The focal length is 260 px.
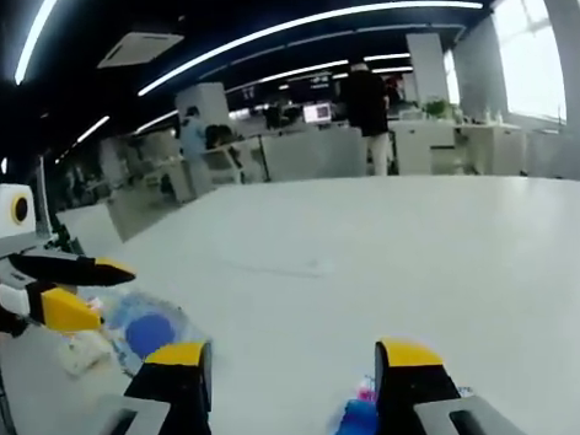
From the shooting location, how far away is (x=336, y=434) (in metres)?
0.17

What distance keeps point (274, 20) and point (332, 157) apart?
336.6 cm

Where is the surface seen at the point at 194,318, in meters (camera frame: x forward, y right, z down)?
(0.387, -0.157, 0.167)

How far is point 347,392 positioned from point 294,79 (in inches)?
140.46

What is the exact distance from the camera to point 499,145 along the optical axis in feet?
7.18

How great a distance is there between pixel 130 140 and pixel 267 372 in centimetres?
588.2

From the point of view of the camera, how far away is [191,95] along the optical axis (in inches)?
184.78

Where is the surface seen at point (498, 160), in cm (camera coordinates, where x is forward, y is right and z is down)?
(226.4, 242.9, -69.1)

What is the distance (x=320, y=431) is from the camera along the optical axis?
18.8cm

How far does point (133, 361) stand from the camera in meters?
0.29

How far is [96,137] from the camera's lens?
413.9 centimetres

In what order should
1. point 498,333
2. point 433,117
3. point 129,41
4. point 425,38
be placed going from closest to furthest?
point 498,333 → point 129,41 → point 433,117 → point 425,38

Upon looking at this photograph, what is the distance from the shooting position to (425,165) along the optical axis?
271.7 cm

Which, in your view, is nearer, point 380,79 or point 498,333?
point 498,333

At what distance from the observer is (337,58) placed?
456.4cm

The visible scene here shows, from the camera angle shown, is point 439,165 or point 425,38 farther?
point 425,38

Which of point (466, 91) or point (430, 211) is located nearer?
point (430, 211)

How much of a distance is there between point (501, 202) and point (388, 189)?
361 mm

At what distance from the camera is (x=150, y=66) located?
11.690 ft

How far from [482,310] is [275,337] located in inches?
11.54

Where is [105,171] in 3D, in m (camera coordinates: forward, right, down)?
(4.382, -3.853, -1.000)

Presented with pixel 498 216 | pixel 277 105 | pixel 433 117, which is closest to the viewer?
pixel 498 216

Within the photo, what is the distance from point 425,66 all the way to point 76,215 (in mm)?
6294
